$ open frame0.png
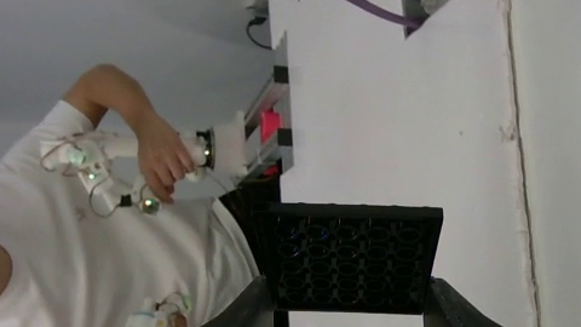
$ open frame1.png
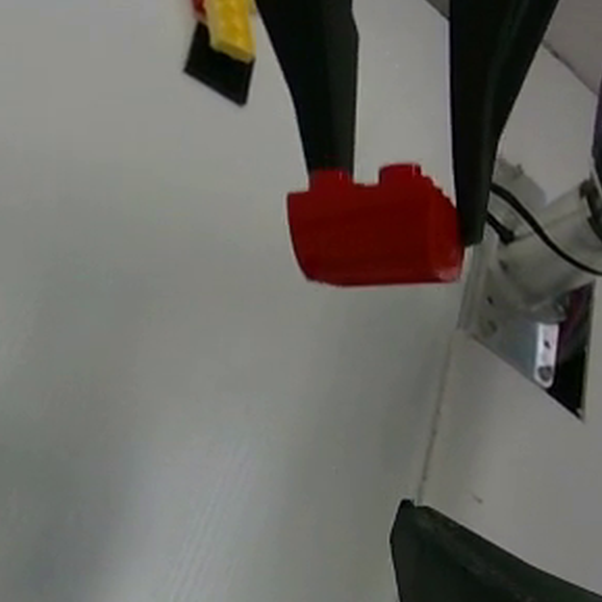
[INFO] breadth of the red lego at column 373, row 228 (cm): 2.2
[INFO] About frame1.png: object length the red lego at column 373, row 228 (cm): 3.8
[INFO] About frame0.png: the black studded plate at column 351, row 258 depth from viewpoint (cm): 13.3
